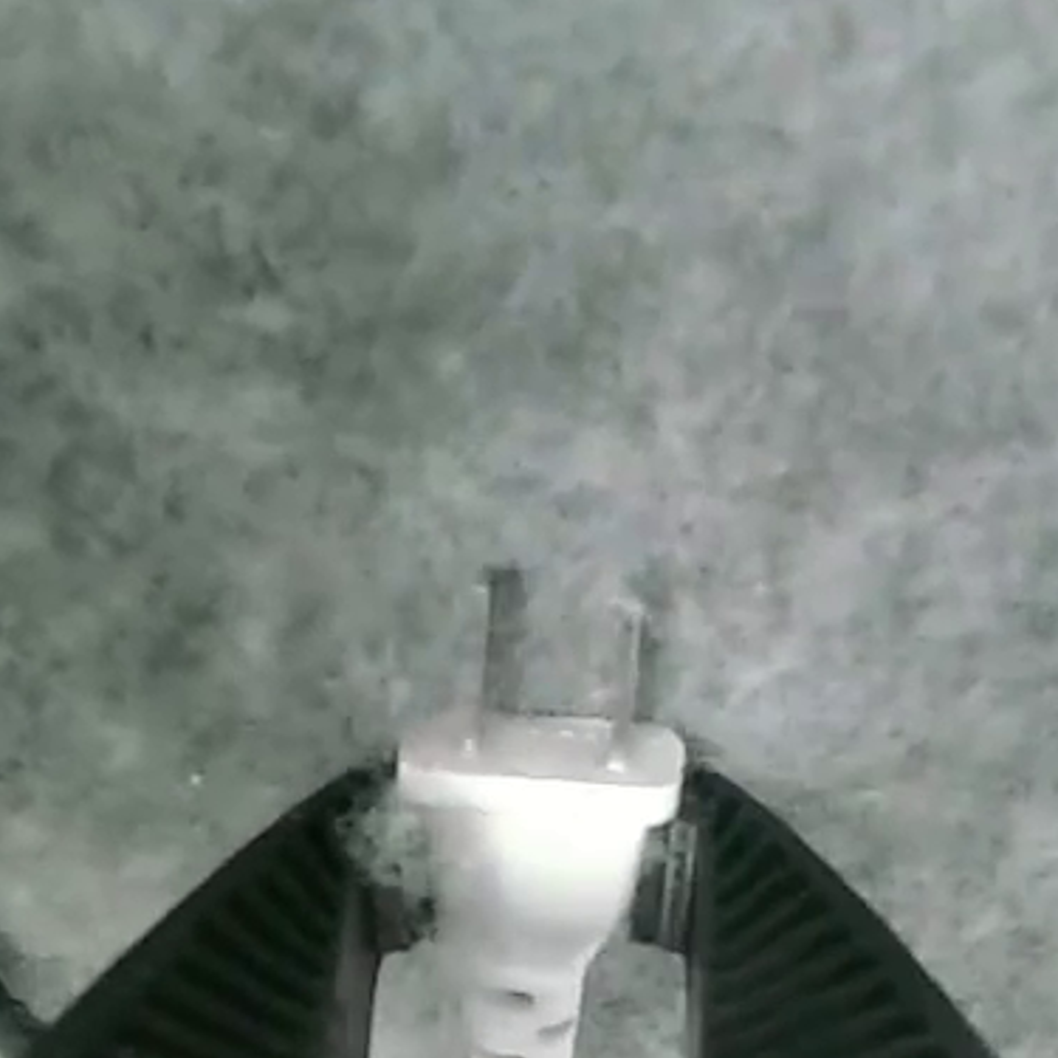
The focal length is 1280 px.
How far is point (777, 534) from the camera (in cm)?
11.9
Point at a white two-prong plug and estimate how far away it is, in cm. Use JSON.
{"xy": [537, 805], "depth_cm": 11.2}
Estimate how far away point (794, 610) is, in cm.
12.2
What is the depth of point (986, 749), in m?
0.130
